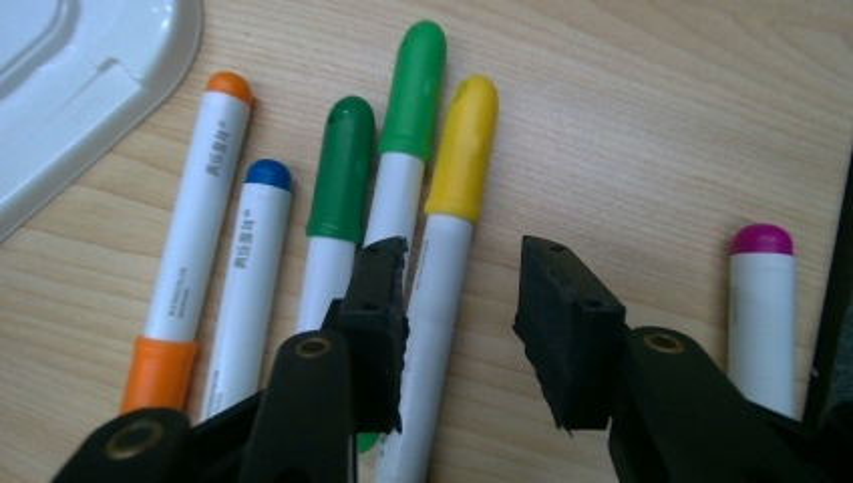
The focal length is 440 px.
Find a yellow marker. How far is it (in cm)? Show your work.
Position in the image: (453, 198)
Endpoints: (416, 275), (461, 284)
Apparent size = √((461 - 416)² + (284 - 275)²) = 46 px
Actual size ≈ 1.4 cm
Distance from the camera = focal length × actual size / apparent size = 440 × 1.4 / 46 = 13.4 cm
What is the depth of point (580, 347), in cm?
7.1
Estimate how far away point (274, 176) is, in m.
0.14
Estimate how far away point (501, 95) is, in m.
0.15
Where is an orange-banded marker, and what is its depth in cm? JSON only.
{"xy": [163, 347], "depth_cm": 13.1}
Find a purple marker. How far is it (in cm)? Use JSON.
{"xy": [763, 262], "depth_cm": 12.4}
